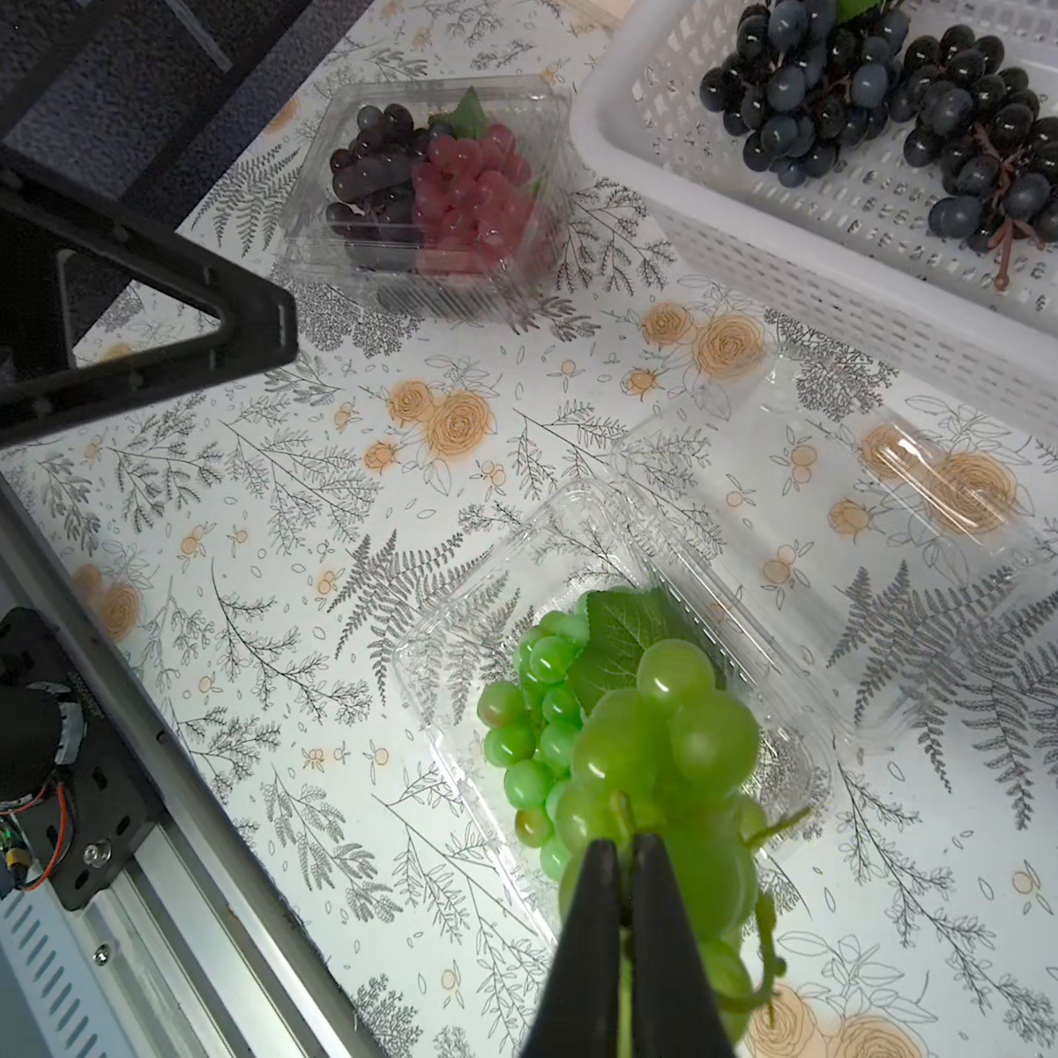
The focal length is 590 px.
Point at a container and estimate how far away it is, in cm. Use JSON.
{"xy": [658, 526], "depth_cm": 32.4}
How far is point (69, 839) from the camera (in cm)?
34.3
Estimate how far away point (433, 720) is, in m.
0.322
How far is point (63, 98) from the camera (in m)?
0.456
